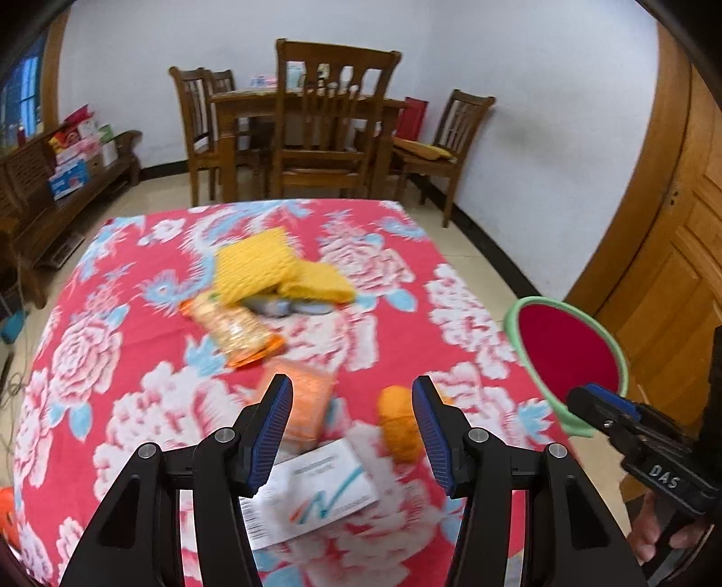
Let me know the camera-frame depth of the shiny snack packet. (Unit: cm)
I'd say 22.0 centimeters.
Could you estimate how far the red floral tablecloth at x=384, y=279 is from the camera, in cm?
Approximately 33.3 centimeters.
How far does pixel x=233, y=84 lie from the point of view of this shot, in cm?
Estimated at 149.7 centimeters.
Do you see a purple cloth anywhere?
No.
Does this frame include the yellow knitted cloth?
Yes.
